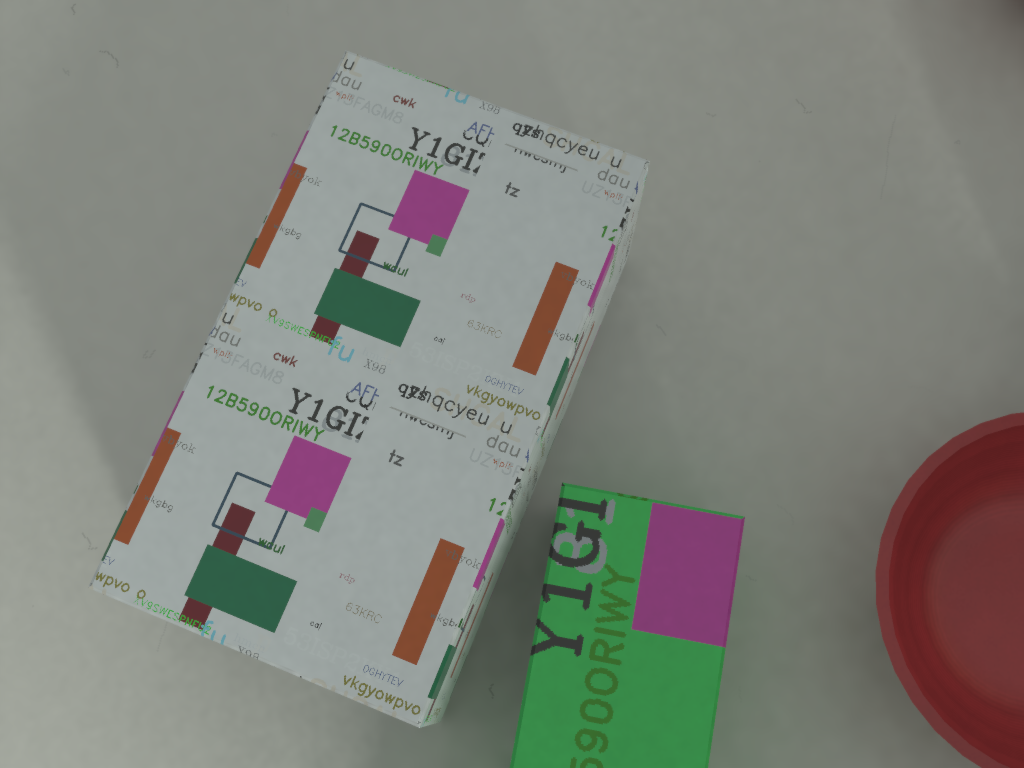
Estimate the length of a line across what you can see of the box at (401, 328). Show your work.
True size ≈ 12.8 cm
Opposite edges: (261, 660), (496, 105)
Size in the image = √((496 − 261)² + (660 − 105)²) = 603 px
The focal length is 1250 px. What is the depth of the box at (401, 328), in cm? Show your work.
Distance = focal length × true size / size in the image = 1250 × 12.8 / 603 = 26.5 cm
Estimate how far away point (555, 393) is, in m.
0.262
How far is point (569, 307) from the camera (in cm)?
26.5
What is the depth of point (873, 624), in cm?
30.9
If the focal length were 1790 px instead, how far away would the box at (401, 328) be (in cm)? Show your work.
Distance = focal length × true size / size in the image = 1790 × 12.8 / 603 = 38.0 cm
